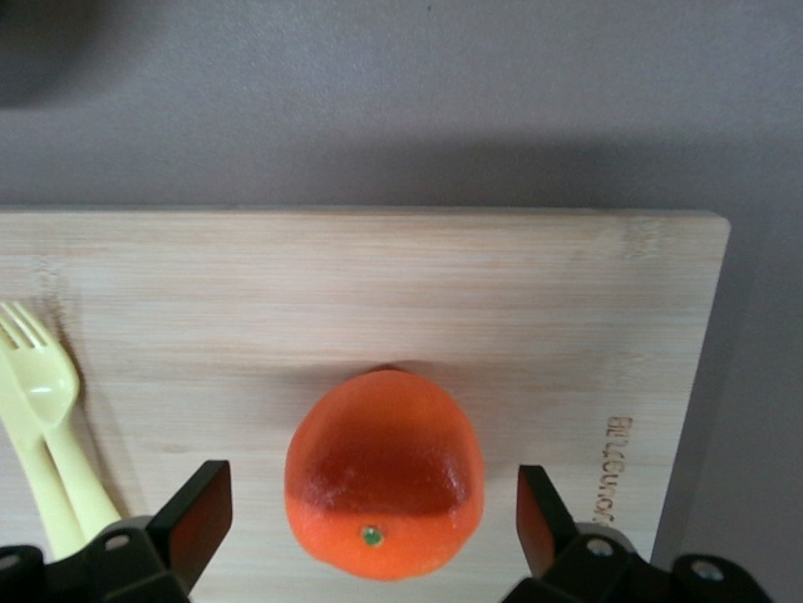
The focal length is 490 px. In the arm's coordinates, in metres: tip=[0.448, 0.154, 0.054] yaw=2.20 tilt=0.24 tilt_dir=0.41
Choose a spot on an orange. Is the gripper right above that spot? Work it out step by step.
Orange: at (383, 471)
Where the gripper would land: (374, 490)
Gap right in the image ≈ 0.004 m
Gap up in the image ≈ 0.011 m
Image right, in the arm's axes = (cos(yaw), sin(yaw)) = (cos(2.20), sin(2.20)) = (-0.589, 0.808)
Image up, in the arm's axes = (-sin(yaw), cos(yaw)) = (-0.808, -0.589)
Move = gap right · image right + gap up · image up = 0.004 · (-0.589, 0.808) + 0.011 · (-0.808, -0.589) = (-0.011, -0.003) m
Goal = tip + move = (0.448, 0.154) + (-0.011, -0.003) = (0.437, 0.151) m
Distance to move = √((-0.011)² + (-0.003)²) = 0.011 m
Lined up (within 0.02 m)? 0.011 < 0.02, so yes
